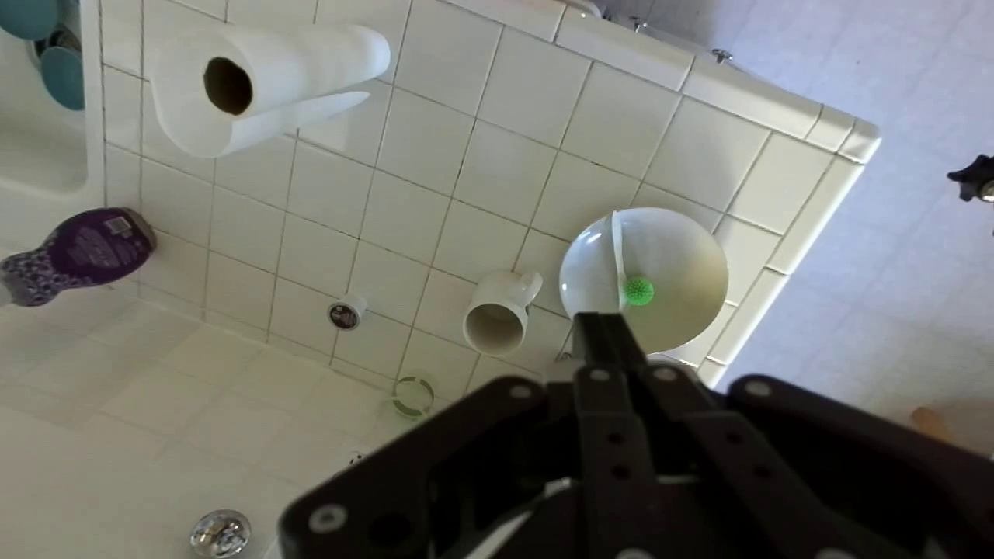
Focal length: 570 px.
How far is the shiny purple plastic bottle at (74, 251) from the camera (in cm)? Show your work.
True span ≈ 9.5 cm
Edge pixels: (63, 221), (88, 287)
Span in pixels = √((88 − 63)² + (287 − 221)²) = 71 px
Depth = focal length × true span ÷ span in pixels = 570 × 9.5 ÷ 71 = 76.3 cm
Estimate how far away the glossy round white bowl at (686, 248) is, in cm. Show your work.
True span ≈ 21.3 cm
Edge pixels: (572, 242), (720, 308)
Span in pixels = √((720 − 572)² + (308 − 242)²) = 162 px
Depth = focal length × true span ÷ span in pixels = 570 × 21.3 ÷ 162 = 74.9 cm
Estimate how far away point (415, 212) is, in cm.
78.5
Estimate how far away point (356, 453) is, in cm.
81.2
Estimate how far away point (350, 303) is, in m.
0.83
